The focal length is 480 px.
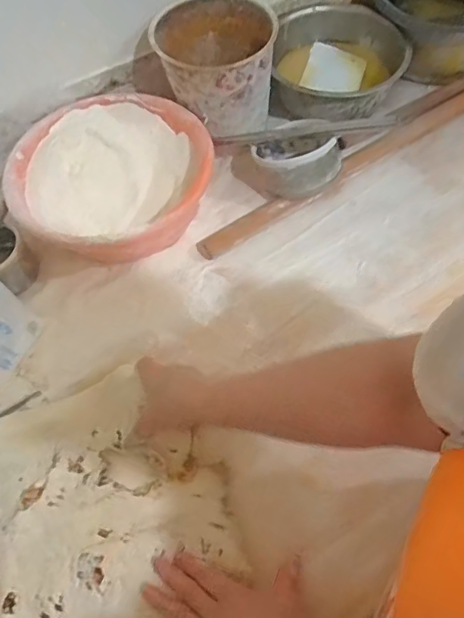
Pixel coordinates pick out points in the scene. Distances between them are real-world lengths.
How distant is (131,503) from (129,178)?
480 mm

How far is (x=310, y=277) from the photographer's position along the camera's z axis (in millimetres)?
709

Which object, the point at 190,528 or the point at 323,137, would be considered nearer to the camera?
the point at 190,528

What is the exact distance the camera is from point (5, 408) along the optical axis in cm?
64.9

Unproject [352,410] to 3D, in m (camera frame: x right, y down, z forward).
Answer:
(0.107, 0.089, 0.407)

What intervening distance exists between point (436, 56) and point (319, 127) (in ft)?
0.897

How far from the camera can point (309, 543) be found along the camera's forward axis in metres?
0.512

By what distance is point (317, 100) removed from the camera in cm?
76.9

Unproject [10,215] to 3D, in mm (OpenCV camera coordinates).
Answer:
(-297, -124, 714)

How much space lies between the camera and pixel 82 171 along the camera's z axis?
76.2 cm

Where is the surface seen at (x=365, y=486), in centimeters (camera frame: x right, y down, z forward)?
(15.9, 21.1, 54.1)

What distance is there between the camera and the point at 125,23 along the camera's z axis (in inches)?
28.96

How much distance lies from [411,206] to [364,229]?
0.291ft

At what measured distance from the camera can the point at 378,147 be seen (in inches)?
31.37

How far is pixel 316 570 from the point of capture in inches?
19.40

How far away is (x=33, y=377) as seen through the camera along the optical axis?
0.669 metres

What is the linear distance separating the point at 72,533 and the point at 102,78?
2.101ft

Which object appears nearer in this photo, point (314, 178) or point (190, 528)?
point (190, 528)

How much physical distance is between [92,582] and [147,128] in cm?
62.3

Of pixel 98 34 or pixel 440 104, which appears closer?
pixel 98 34

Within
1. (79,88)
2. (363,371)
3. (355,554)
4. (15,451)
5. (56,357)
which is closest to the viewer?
(363,371)

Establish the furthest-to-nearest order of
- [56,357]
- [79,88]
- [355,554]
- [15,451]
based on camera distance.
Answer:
[79,88]
[56,357]
[15,451]
[355,554]

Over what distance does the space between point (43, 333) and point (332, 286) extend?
408 mm
